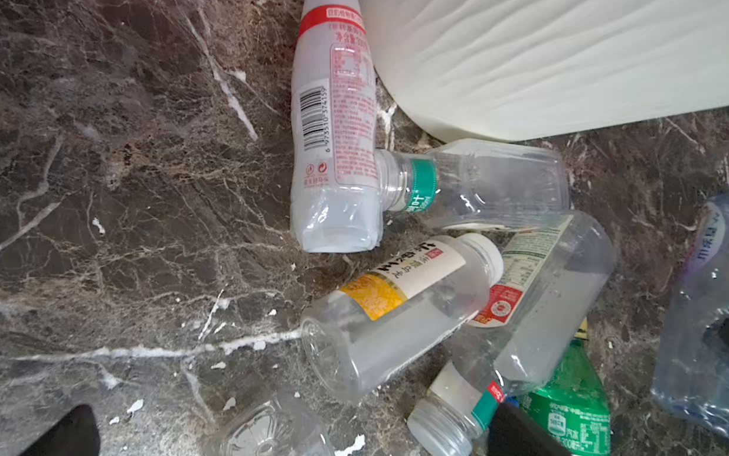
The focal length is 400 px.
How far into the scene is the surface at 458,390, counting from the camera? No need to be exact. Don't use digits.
Thirty centimetres
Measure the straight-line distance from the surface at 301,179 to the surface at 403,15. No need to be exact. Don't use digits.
Thirteen centimetres
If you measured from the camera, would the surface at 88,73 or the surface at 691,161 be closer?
The surface at 88,73
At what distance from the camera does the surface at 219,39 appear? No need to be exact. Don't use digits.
Twenty-four centimetres
